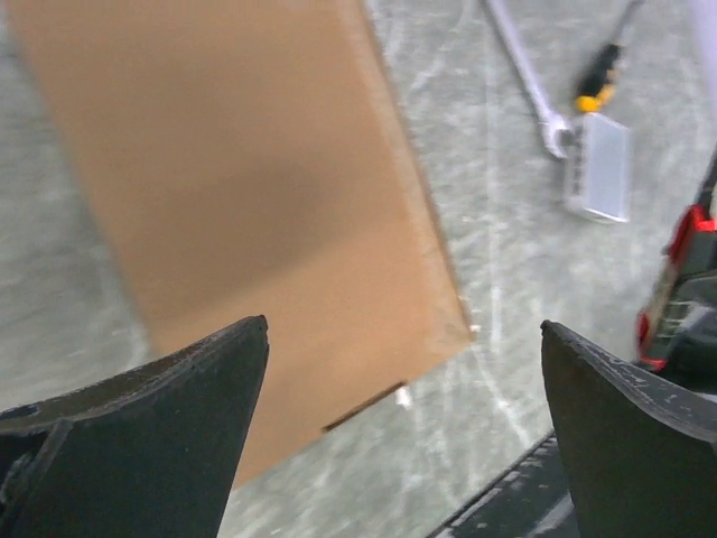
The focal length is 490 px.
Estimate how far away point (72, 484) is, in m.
0.07
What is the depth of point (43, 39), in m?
0.21
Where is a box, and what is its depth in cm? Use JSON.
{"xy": [220, 100], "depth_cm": 25.3}
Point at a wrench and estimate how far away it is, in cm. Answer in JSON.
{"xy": [553, 126], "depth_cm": 48.0}
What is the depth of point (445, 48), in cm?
41.7
